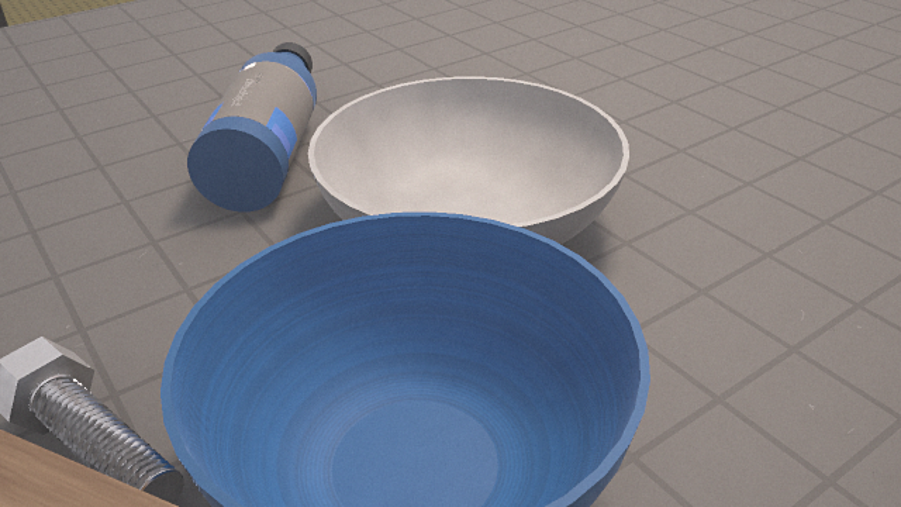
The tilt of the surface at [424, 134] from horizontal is 50 degrees.
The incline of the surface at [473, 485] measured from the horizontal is 0 degrees.
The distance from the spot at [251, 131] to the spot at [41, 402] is 18 cm.
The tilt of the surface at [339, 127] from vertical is 14 degrees.
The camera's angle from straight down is 54 degrees.
